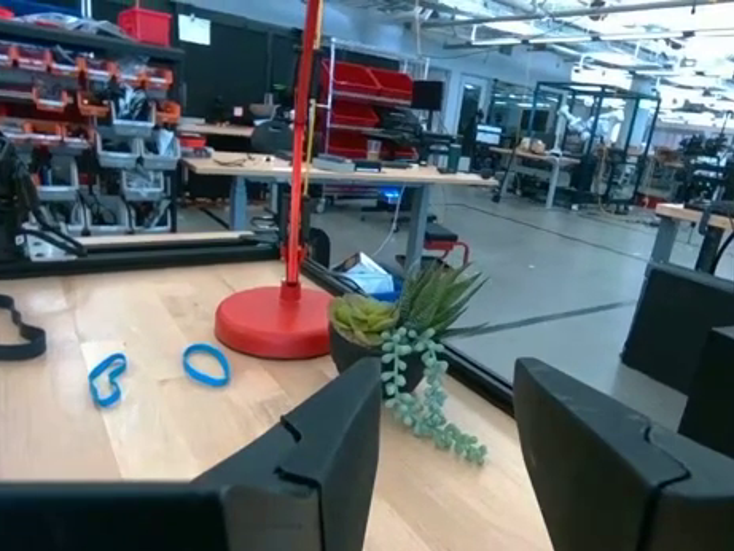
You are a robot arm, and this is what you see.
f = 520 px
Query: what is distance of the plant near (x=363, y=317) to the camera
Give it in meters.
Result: 0.442m
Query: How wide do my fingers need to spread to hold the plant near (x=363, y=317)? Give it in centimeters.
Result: 5.7cm
